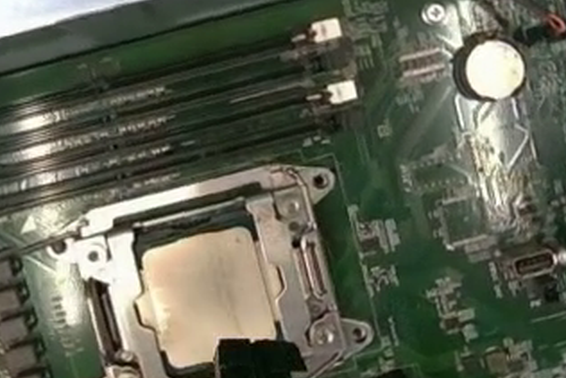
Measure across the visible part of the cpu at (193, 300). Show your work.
Physical size ≈ 4.6 cm
Endpoints: (139, 319), (265, 277)
Size in the image = √((265 − 139)² + (319 − 277)²) = 133 px
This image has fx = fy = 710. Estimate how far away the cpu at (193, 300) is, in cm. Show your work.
Distance from the camera = focal length × physical size ÷ size in the image = 710 × 4.6 ÷ 133 = 24.6 cm
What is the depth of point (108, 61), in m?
0.250
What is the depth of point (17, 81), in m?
0.251
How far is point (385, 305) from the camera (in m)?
0.252
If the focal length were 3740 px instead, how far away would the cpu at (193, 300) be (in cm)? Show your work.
Distance from the camera = focal length × physical size ÷ size in the image = 3740 × 4.6 ÷ 133 = 129.4 cm
